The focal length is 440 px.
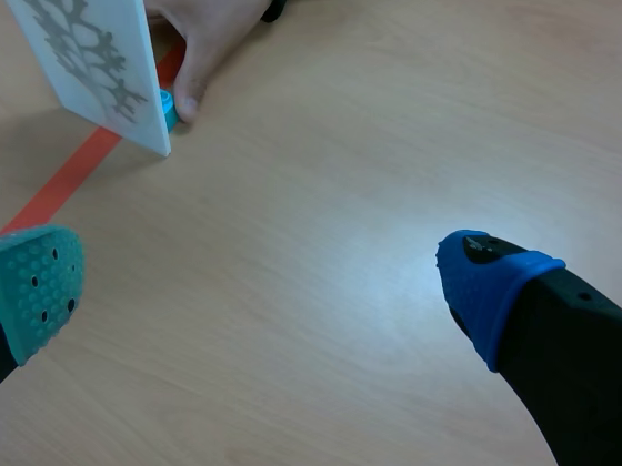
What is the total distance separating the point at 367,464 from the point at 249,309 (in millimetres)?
116

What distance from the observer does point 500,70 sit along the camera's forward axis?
381mm

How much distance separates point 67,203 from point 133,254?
2.38 inches

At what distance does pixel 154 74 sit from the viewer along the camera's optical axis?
0.237 metres

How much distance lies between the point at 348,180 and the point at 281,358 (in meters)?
0.137

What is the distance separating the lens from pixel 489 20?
40.4cm

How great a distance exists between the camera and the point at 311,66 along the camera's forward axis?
360mm

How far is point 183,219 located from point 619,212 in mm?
328

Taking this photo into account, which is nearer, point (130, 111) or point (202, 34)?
point (130, 111)

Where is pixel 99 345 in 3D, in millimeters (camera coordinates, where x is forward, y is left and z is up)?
(258, 128, -68)

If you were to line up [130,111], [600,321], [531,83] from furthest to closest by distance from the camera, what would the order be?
[531,83]
[130,111]
[600,321]

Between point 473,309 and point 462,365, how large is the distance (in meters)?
0.205

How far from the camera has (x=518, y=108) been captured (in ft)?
1.203

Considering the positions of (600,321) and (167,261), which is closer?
(600,321)

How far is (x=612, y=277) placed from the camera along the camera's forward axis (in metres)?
0.315

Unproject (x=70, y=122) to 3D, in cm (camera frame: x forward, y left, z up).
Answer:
(31.4, 17.7, 8.2)

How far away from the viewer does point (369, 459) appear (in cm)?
25.3

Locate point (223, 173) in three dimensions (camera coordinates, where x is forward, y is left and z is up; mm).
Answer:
(313, 63, 43)

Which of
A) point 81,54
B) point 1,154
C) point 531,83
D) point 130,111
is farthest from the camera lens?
point 531,83

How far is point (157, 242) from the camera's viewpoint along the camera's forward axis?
28.7 centimetres

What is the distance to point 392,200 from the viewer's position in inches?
12.61

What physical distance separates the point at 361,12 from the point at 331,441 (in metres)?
0.350

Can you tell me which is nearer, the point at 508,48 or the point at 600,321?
the point at 600,321
